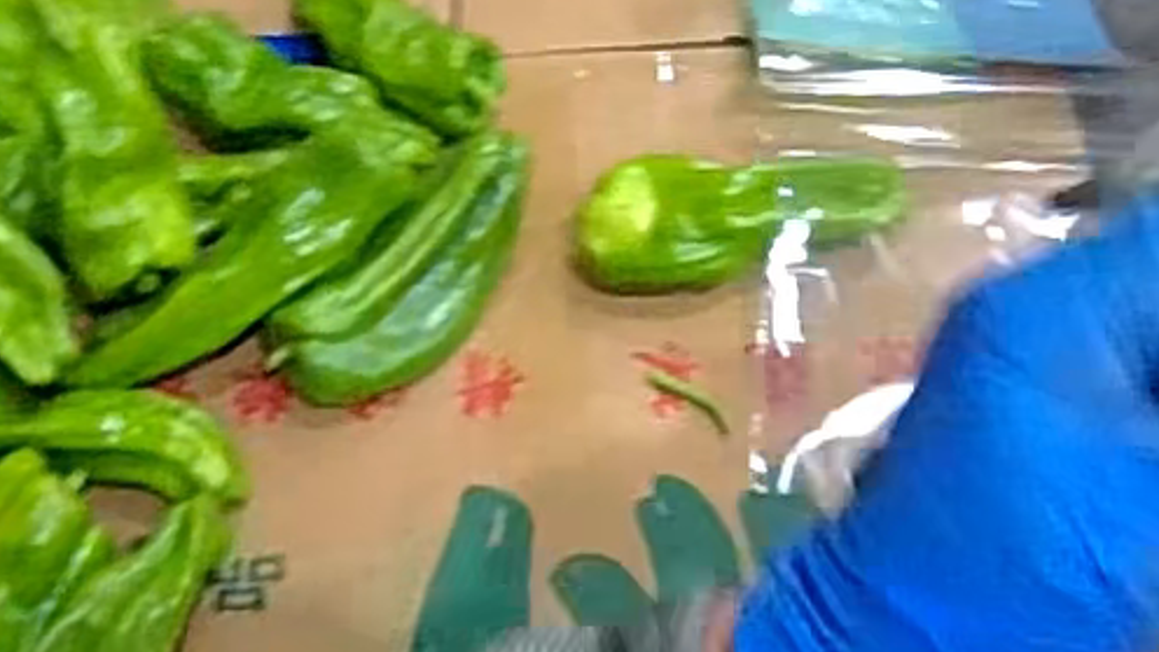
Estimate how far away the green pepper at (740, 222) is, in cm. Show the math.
Endpoints: (572, 218), (901, 218)
True size ≈ 15.1 cm
Apparent size = 901 − 572 = 329 px
Focal length ≈ 1370 px
Distance from the camera = focal length × true size ÷ apparent size = 1370 × 15.1 ÷ 329 = 62.9 cm
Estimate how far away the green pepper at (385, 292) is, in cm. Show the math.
Endpoints: (286, 387), (529, 155)
True size ≈ 15.2 cm
Apparent size = √((529 − 286)² + (387 − 155)²) = 336 px
Distance from the camera = focal length × true size ÷ apparent size = 1370 × 15.2 ÷ 336 = 62.0 cm
